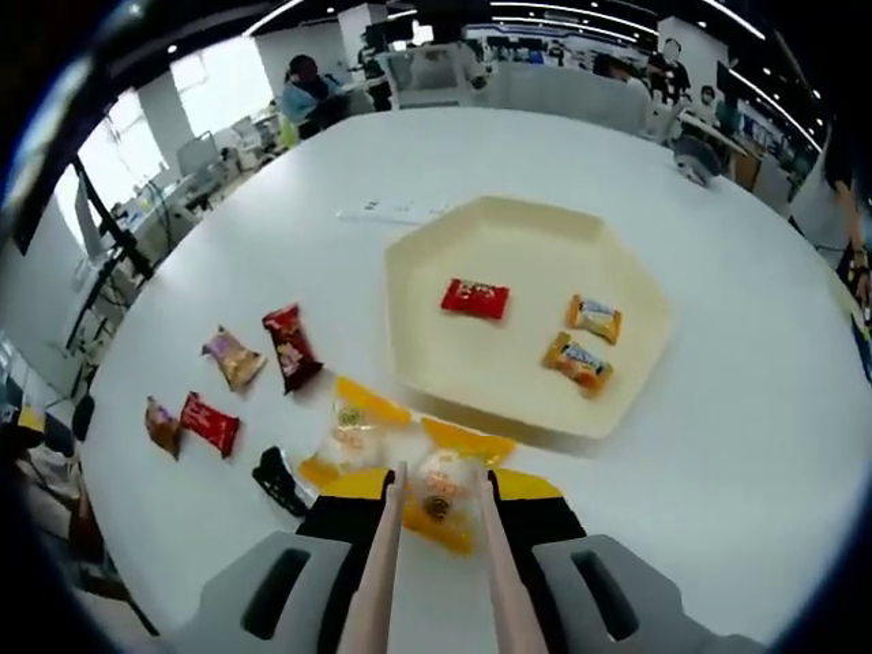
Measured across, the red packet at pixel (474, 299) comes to 2.5 cm.
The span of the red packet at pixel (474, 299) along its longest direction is 4.4 cm.
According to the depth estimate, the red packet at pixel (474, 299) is 19.9 cm from the camera.
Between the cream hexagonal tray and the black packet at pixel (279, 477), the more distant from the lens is the cream hexagonal tray.
